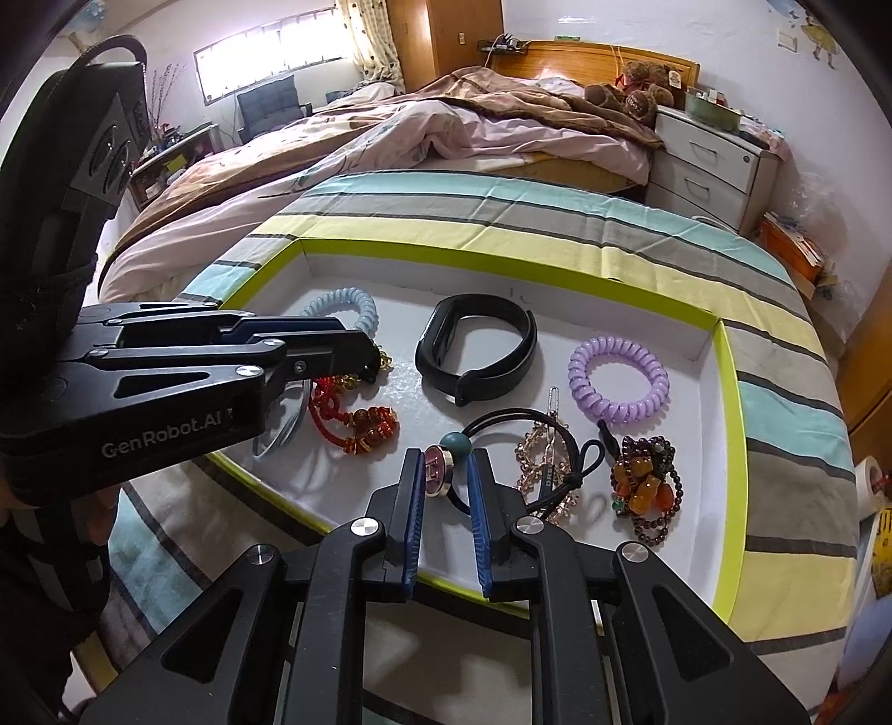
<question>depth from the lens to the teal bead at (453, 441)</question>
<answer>Approx. 0.131 m.</answer>
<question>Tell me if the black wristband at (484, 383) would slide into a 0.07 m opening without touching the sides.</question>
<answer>Yes.</answer>
